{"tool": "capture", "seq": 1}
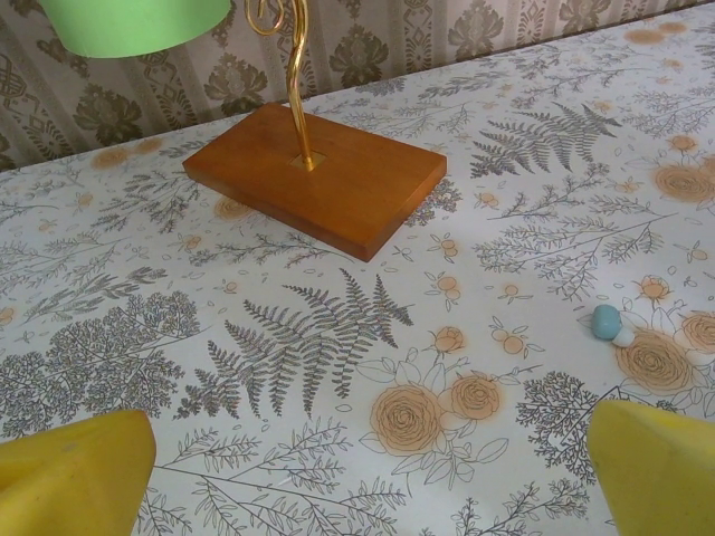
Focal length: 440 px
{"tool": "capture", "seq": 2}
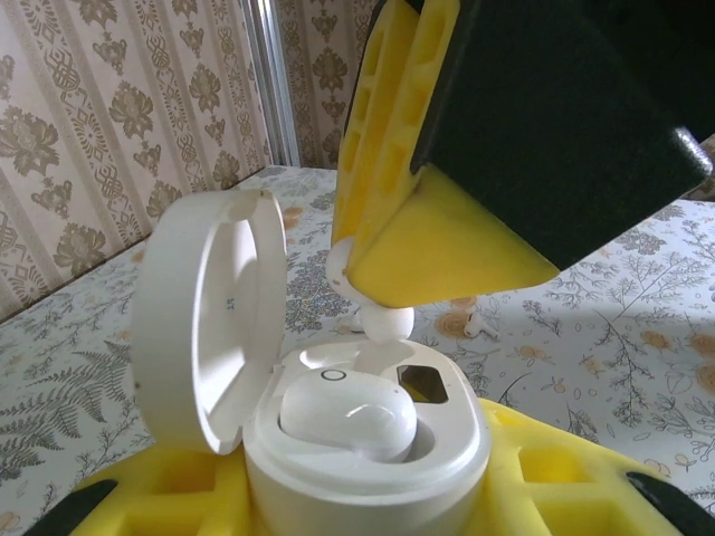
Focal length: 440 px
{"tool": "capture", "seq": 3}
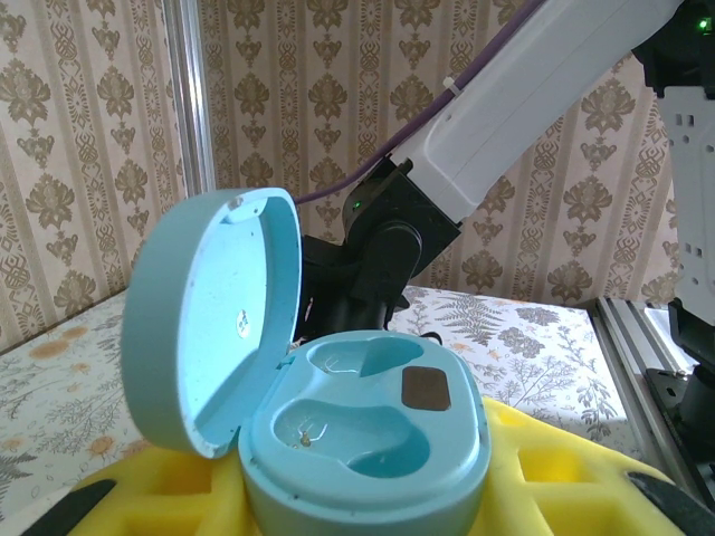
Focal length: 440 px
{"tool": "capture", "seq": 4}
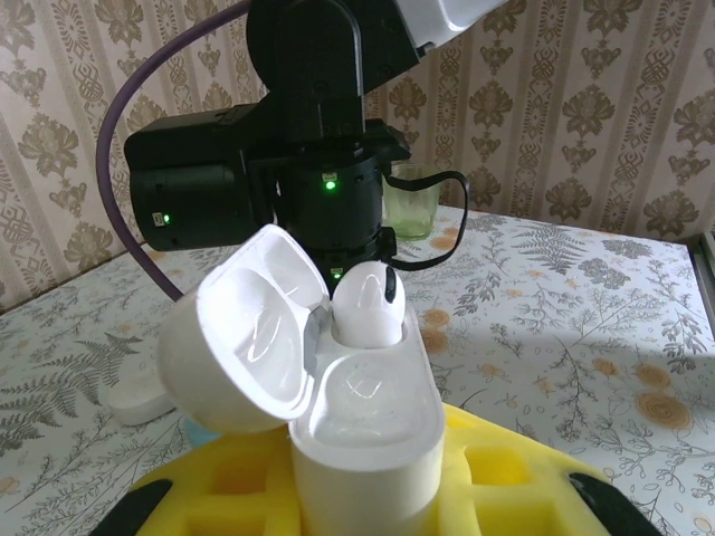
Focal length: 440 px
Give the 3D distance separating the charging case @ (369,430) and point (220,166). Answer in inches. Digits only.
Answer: 7.2
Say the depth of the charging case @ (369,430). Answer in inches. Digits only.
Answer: 2.4
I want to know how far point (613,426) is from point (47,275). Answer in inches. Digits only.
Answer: 25.1
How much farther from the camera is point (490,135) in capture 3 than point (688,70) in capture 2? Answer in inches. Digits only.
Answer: 7.7
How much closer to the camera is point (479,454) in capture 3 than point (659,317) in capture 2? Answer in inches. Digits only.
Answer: 12.6
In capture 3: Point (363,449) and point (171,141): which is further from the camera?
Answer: point (171,141)
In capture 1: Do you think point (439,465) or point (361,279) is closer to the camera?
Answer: point (439,465)
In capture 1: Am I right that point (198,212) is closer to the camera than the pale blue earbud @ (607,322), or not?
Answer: no
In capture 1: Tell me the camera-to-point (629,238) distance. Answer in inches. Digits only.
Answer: 12.3
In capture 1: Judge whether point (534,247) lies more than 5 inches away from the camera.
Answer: yes
